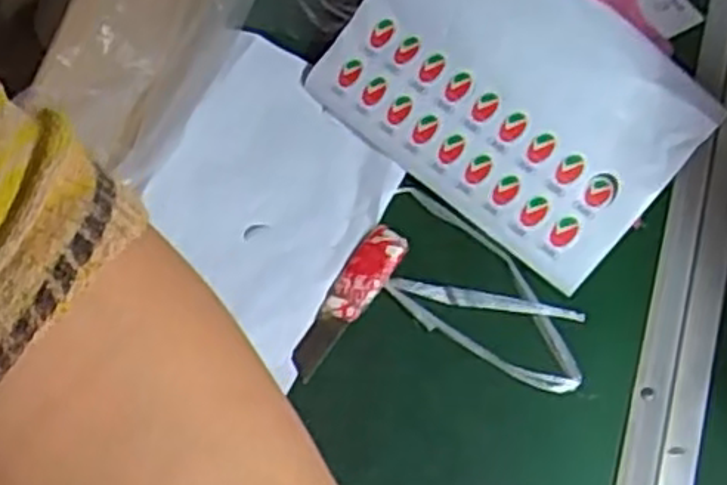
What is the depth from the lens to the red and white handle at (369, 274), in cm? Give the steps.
Opposite edges: (394, 231), (334, 320)
Actual size across the line of sight ≈ 6.5 cm
Size in pixels = √((394 − 334)² + (320 − 231)²) = 107 px
Focal length ≈ 890 px
Depth = focal length × actual size / size in pixels = 890 × 6.5 / 107 = 54.1 cm
